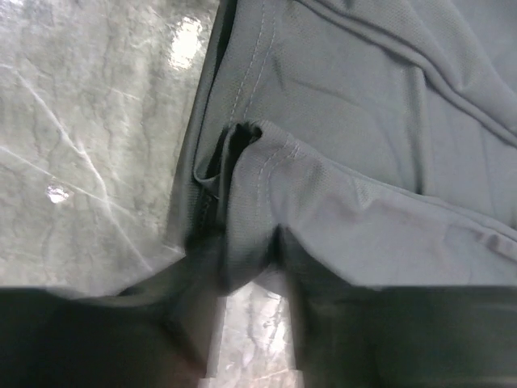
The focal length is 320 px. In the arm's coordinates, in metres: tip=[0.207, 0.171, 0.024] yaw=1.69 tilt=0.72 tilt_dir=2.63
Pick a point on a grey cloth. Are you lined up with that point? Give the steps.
Grey cloth: pixel (381, 103)
Spot straight below the gripper: (253, 231)
Error right in the image: about 0.087 m
Error up in the image: about 0.056 m
Image right, in the arm's axes = (cos(yaw), sin(yaw)) = (cos(1.69), sin(1.69)) = (-0.119, 0.993)
Image up, in the arm's axes = (-sin(yaw), cos(yaw)) = (-0.993, -0.119)
Move = error right * image right + error up * image up = 0.087 * (-0.119, 0.993) + 0.056 * (-0.993, -0.119) = (-0.066, 0.080) m
Goal = tip + move = (0.207, 0.171) + (-0.066, 0.080) = (0.141, 0.251) m
Distance to move = sqrt((-0.066)^2 + 0.080^2) = 0.104 m
Lined up (within 0.02 m)? 0.104 >= 0.02, so no
